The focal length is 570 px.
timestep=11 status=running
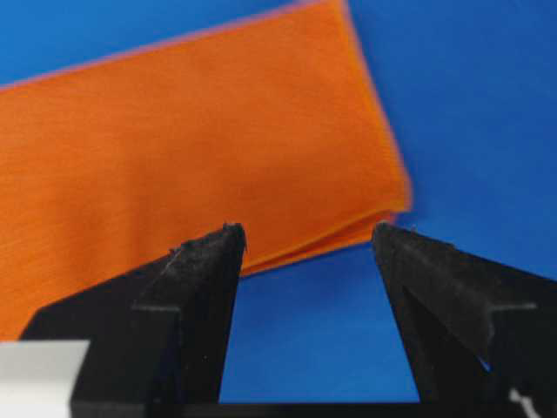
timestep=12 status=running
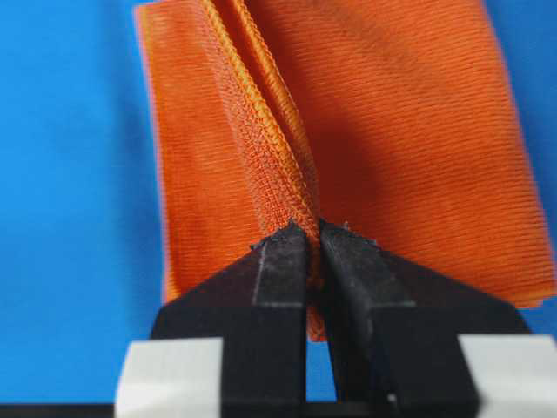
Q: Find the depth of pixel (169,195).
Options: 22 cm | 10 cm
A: 22 cm
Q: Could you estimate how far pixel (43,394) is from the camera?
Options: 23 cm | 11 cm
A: 23 cm
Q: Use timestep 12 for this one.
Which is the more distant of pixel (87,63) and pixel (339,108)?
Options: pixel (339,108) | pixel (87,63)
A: pixel (87,63)
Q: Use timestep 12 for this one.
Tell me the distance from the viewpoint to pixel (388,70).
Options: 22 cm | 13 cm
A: 22 cm
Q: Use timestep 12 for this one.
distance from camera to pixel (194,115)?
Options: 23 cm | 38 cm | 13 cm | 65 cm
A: 23 cm
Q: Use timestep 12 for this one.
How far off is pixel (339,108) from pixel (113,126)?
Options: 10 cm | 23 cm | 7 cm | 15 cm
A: 10 cm
